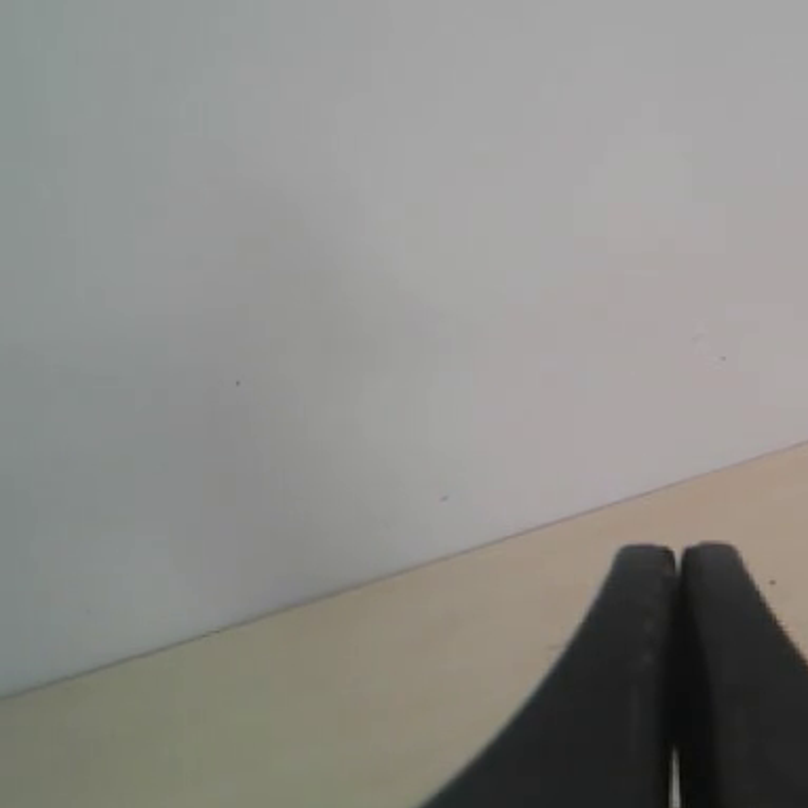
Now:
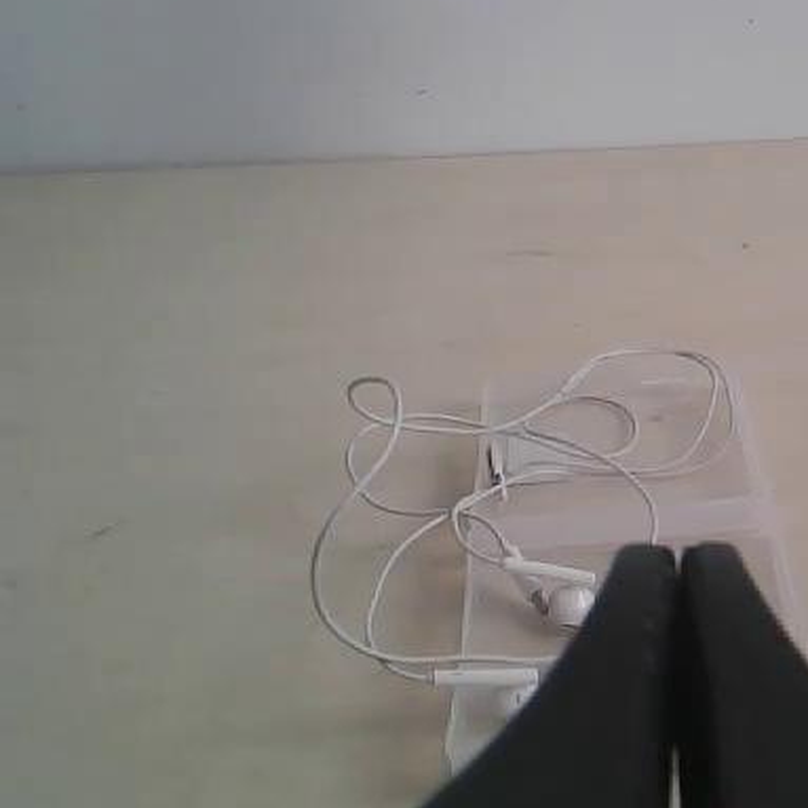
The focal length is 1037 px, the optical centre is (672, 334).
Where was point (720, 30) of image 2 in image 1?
[720, 392]
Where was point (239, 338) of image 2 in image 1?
out of view
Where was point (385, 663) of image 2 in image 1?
out of view
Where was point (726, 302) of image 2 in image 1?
hidden
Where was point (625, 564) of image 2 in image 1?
on the gripper
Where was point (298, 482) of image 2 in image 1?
out of view
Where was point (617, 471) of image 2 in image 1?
out of view
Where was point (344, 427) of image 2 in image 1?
out of view
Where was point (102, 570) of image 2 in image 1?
out of view
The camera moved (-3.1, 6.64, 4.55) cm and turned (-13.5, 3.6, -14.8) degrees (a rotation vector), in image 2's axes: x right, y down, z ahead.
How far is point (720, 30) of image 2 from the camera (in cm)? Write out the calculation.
Same point in image 1: (720, 392)
Lens distortion: small
Without the rotation = (720, 392) rotated by (13.5, -3.6, 14.8) degrees = (671, 150)
Shift in y = 150 - 30 = 120 px
Pixels from centre = 150 - 334 = -184 px
Depth = (focal length * move down - pixels from centre * move ahead) / shift = (1037 * 6.64 - (-184) * 4.55) / 120 = (6885.68 - (-837.2)) / 120 = 7722.88 / 120 = 64.4 cm
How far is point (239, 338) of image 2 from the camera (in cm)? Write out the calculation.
Same point in image 1: out of view, so can't triangulate
Estimated depth ≈ 50.8 cm
